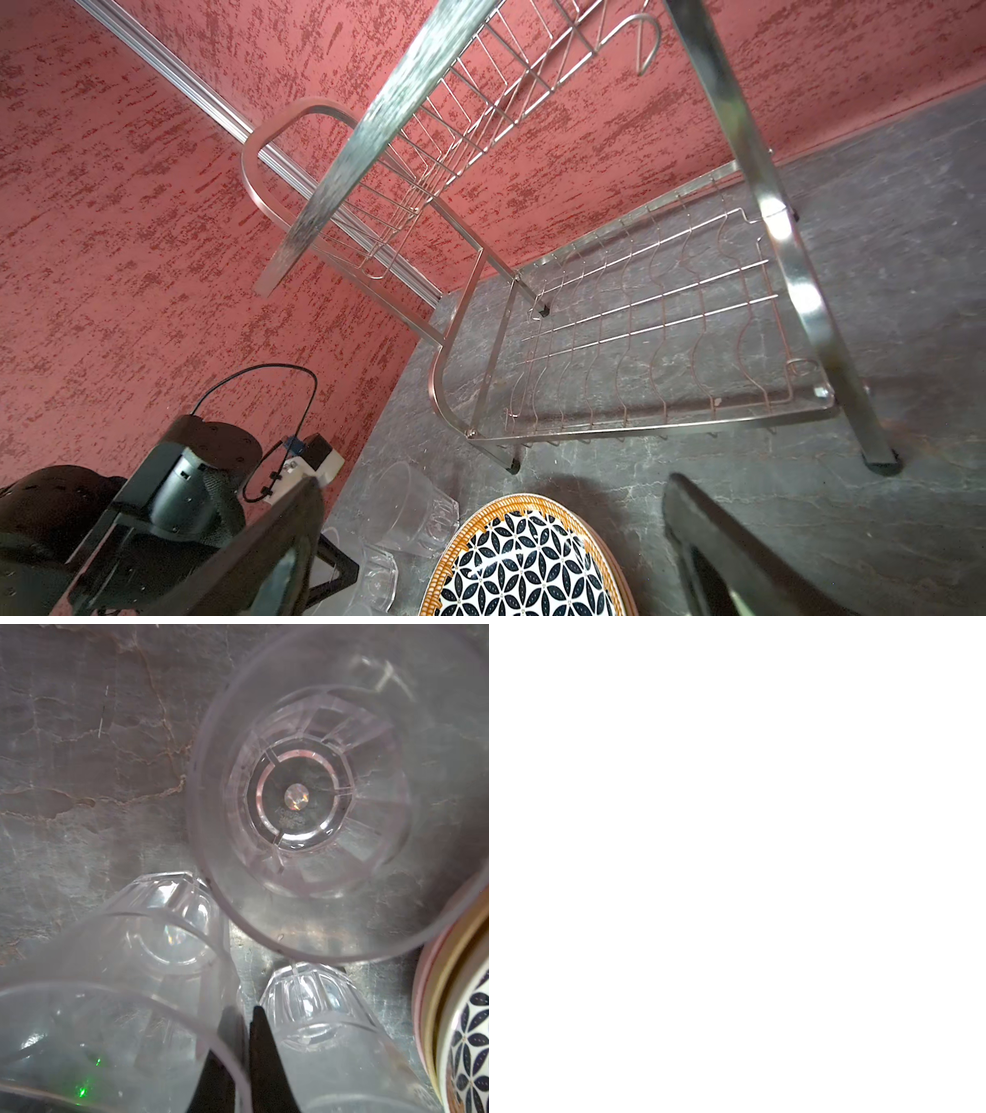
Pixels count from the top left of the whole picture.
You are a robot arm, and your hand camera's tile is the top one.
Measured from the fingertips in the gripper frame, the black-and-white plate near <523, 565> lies 36 millimeters right, 259 millimeters down and 119 millimeters forward.
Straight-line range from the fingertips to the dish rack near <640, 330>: 363 millimeters.
